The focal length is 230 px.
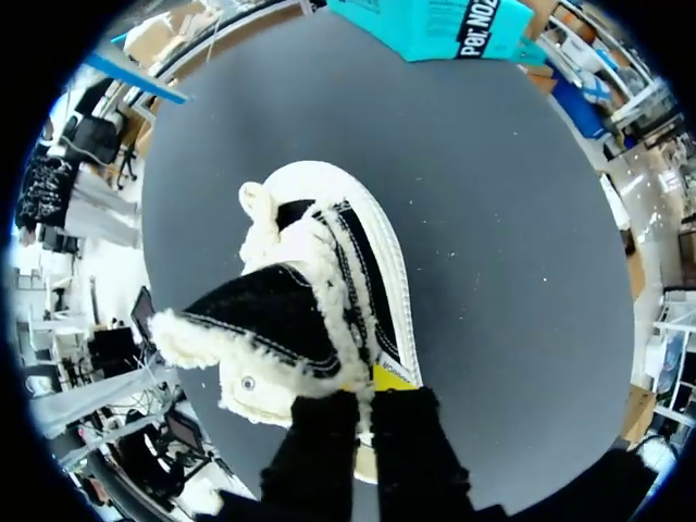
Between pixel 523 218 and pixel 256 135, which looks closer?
pixel 523 218

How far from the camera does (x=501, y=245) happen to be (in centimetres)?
18.9

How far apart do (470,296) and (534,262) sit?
0.280 ft

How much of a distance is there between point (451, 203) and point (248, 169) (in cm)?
21.9

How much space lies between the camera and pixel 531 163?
18.9 centimetres

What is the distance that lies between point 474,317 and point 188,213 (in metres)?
0.343

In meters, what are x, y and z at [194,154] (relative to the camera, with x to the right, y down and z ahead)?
(-0.241, -0.175, 0.223)

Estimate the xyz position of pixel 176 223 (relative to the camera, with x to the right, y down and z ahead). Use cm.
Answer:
(-24.4, -7.1, 21.9)

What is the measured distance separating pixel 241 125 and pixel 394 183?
0.716ft

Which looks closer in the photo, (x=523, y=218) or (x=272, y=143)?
(x=523, y=218)

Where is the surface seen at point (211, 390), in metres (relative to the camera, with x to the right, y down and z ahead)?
(-0.182, 0.136, 0.205)

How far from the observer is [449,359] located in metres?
0.188

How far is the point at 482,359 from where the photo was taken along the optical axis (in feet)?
0.609

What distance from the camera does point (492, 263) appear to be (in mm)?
189

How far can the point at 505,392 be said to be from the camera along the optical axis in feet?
0.595

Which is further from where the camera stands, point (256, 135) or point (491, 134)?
point (256, 135)

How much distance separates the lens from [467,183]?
0.637ft

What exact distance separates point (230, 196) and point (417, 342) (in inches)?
9.71

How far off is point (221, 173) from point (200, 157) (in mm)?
65

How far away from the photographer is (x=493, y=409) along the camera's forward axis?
181mm

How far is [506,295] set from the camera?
0.187 meters
